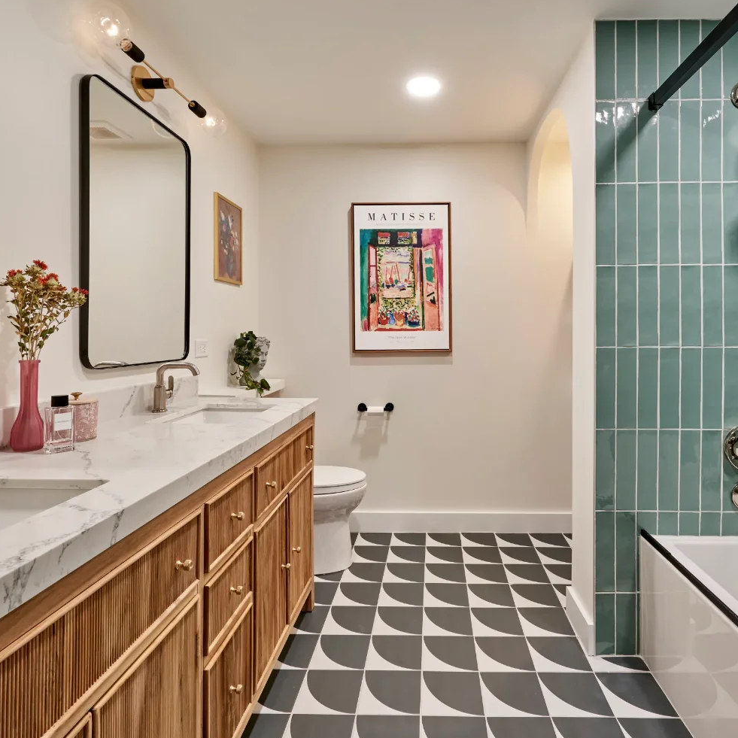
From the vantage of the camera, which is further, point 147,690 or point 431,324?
point 431,324

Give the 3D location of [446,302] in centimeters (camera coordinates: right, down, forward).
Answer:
(46, -39, 347)

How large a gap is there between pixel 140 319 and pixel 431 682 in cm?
161

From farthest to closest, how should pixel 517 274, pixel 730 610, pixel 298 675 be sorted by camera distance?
pixel 517 274, pixel 298 675, pixel 730 610

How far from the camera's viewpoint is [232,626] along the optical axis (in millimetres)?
1504

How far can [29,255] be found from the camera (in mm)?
1559

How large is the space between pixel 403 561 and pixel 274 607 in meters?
1.28

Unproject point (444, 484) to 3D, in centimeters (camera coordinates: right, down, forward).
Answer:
(46, 70, 355)

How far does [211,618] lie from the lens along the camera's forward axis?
4.43 ft

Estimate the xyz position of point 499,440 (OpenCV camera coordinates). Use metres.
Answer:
(0.78, 0.43, 3.52)

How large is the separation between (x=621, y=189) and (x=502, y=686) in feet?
5.85

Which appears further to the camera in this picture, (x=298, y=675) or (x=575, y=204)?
(x=575, y=204)

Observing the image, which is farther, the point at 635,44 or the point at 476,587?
the point at 476,587

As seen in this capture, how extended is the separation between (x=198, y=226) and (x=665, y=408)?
2063mm

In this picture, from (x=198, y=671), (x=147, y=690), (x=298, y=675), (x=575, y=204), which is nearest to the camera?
(x=147, y=690)

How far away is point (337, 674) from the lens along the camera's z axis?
6.63 ft

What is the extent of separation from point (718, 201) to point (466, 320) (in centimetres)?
157

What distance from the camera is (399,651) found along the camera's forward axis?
7.16ft

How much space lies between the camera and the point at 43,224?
1608 mm

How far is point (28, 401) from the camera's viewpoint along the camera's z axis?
145cm

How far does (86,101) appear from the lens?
175cm

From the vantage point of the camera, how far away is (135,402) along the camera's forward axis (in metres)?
2.04

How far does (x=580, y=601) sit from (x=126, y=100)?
2484mm
